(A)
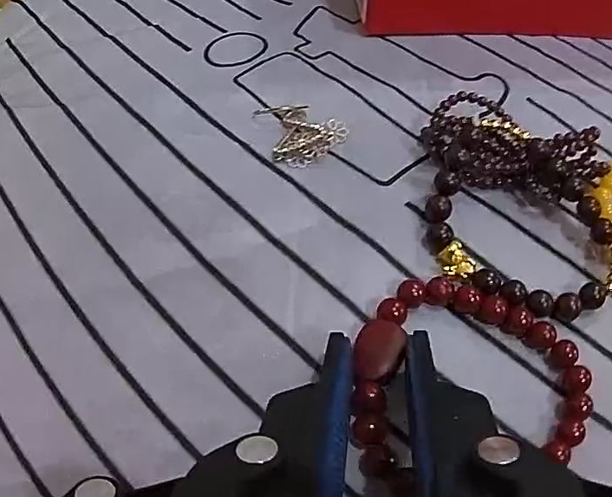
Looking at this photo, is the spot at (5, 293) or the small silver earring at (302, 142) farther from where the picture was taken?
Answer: the small silver earring at (302, 142)
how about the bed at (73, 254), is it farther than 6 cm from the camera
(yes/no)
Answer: yes
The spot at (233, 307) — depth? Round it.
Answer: 14 cm
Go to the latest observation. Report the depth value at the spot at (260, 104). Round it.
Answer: 19 cm
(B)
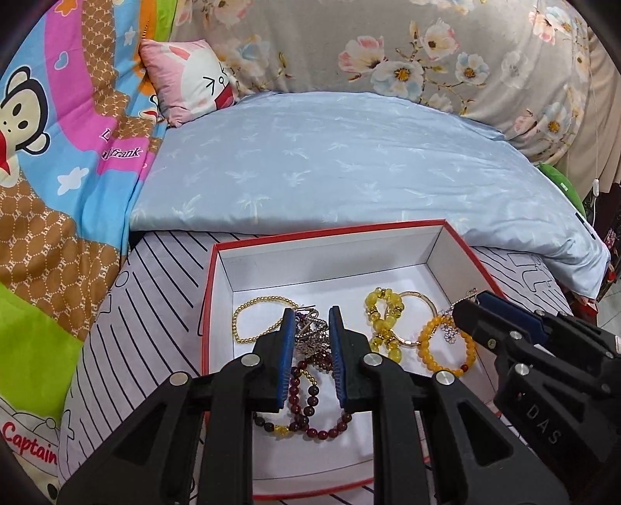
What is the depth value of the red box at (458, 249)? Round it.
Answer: 21 cm
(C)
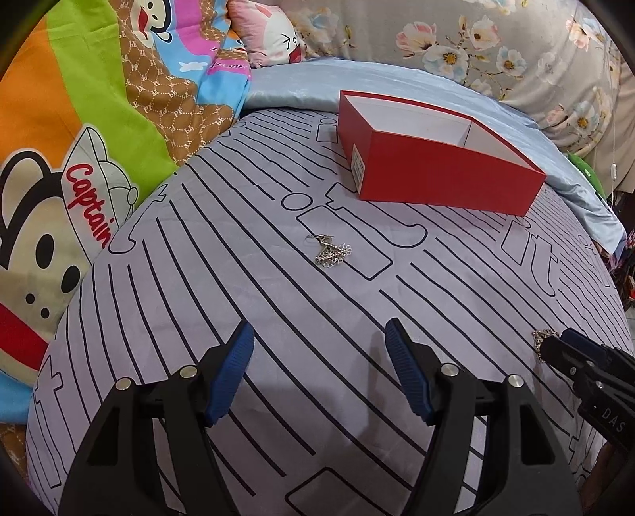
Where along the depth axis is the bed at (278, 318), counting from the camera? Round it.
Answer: 13 cm
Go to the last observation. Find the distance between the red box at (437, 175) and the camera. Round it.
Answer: 18 cm
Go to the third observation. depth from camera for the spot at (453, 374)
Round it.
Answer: 7 cm
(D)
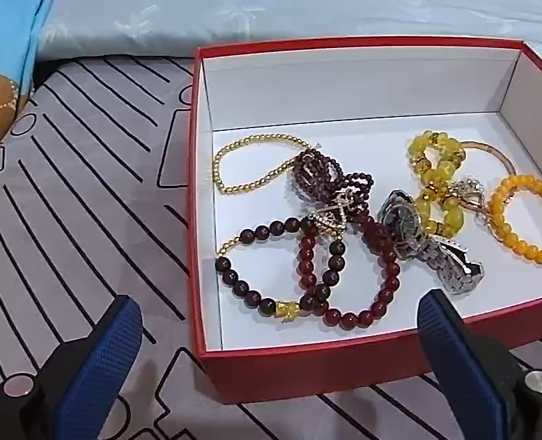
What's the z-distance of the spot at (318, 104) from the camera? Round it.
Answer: 27 cm
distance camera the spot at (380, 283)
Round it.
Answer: 21 cm
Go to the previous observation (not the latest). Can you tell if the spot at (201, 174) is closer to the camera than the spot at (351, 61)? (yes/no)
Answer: yes
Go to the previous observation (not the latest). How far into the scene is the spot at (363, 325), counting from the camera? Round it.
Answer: 13 cm
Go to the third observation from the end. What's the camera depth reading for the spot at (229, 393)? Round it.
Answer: 6 cm
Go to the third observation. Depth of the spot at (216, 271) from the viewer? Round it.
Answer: 15 cm
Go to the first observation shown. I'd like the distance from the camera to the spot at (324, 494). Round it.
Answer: 7 cm
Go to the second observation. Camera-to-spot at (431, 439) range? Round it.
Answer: 5 cm
